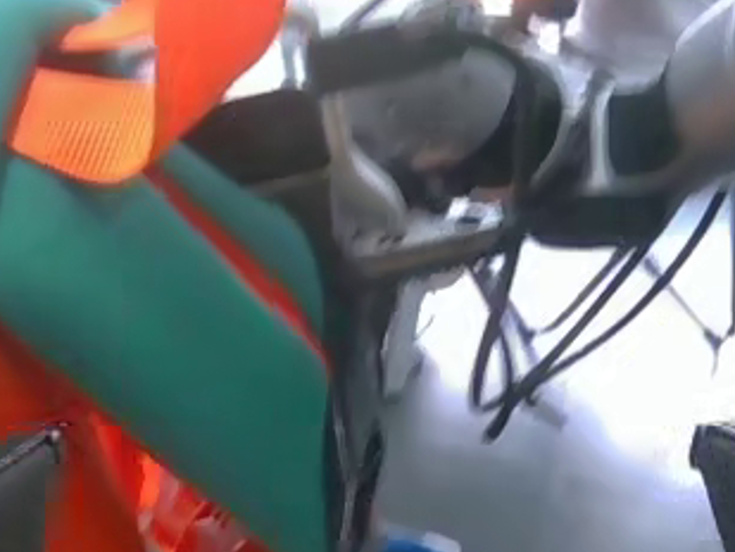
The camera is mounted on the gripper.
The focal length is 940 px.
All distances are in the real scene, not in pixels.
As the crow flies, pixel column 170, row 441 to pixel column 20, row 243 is 39 millimeters.
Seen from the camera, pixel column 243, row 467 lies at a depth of 156 millimeters.
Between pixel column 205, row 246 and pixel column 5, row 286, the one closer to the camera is pixel column 5, row 286.
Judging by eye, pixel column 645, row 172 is 387 millimeters from the camera.
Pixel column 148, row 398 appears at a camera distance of 140 millimeters.
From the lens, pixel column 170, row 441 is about 145 millimeters away.
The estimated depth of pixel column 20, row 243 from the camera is 128 millimeters.
